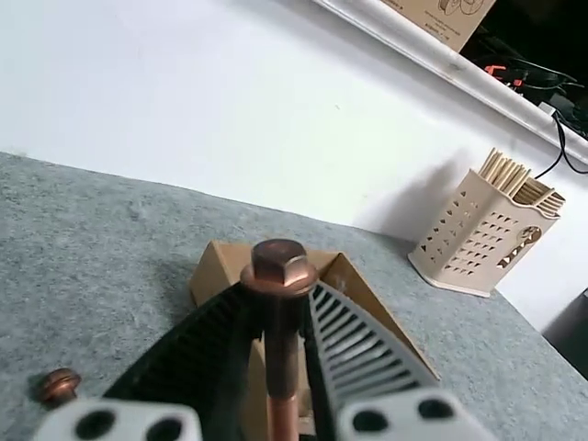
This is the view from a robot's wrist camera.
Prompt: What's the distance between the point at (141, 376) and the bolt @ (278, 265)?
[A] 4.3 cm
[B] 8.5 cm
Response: A

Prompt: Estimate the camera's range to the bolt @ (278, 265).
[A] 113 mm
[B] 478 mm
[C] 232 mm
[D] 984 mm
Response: A

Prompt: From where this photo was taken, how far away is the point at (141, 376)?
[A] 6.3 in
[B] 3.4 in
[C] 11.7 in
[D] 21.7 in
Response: B

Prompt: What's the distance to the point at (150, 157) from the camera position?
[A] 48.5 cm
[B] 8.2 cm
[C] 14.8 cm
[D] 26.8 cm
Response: A

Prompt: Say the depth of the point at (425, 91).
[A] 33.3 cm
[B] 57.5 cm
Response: B

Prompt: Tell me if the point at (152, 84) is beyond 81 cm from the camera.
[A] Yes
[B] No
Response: B

